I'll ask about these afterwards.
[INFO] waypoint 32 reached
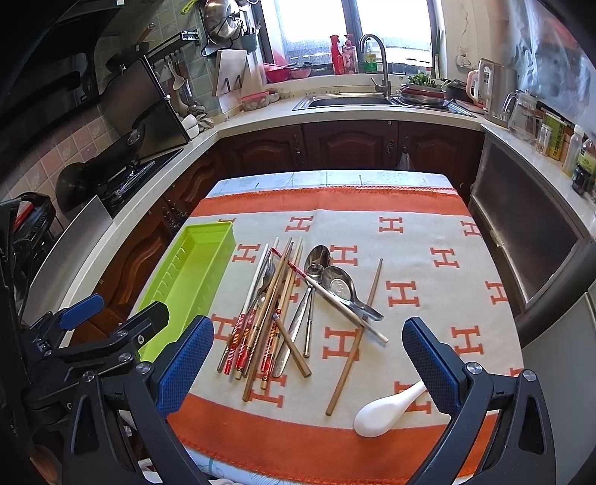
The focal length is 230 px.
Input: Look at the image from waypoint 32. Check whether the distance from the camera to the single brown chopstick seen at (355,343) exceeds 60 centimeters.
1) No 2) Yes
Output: 1
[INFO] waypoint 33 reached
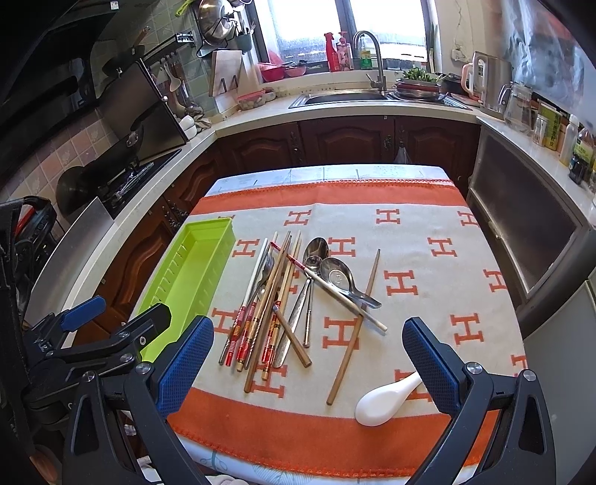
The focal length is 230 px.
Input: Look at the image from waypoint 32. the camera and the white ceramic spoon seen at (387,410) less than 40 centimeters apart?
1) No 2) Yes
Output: 2
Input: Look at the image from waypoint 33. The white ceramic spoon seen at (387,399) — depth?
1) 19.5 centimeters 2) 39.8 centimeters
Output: 1
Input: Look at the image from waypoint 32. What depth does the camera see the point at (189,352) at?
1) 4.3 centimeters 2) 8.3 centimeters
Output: 2
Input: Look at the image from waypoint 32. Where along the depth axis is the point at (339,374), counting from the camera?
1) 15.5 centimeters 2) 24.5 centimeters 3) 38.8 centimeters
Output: 2
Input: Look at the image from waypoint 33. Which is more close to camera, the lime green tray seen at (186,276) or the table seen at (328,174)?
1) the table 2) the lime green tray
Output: 2
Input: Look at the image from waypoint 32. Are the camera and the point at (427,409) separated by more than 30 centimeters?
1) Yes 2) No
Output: 2
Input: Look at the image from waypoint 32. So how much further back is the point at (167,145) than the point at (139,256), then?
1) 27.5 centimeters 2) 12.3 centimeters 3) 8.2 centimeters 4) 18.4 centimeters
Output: 1
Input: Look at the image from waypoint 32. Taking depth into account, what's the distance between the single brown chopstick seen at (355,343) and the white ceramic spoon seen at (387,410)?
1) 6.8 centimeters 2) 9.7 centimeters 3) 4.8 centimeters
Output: 2
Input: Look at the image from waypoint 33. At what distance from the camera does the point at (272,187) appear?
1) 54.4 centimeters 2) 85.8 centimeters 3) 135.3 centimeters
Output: 1
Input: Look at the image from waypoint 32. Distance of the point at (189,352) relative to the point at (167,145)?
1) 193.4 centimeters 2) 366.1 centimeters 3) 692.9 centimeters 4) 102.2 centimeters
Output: 4
